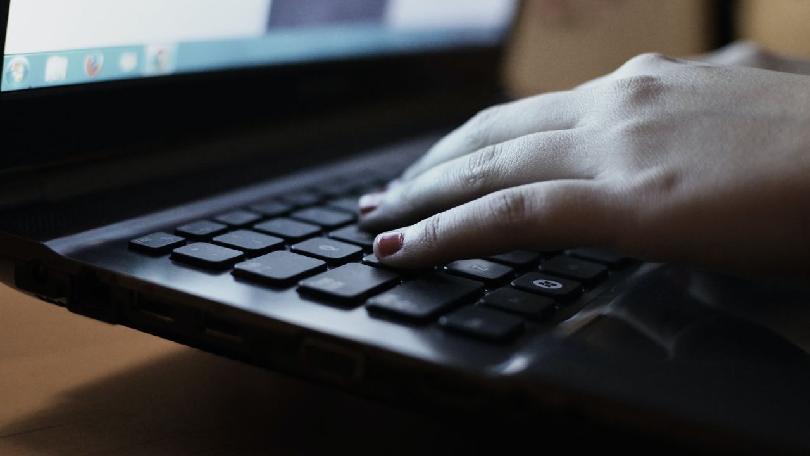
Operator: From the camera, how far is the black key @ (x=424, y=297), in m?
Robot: The camera is 0.270 m from the black key @ (x=424, y=297).
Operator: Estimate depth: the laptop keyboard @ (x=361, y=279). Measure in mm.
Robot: The camera is 278 mm from the laptop keyboard @ (x=361, y=279).
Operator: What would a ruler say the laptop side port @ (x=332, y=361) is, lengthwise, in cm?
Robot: Roughly 1.5 cm.
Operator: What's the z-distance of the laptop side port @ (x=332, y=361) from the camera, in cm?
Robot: The laptop side port @ (x=332, y=361) sits about 24.9 cm away.
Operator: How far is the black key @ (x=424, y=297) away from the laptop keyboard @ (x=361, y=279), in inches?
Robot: roughly 0.7 in
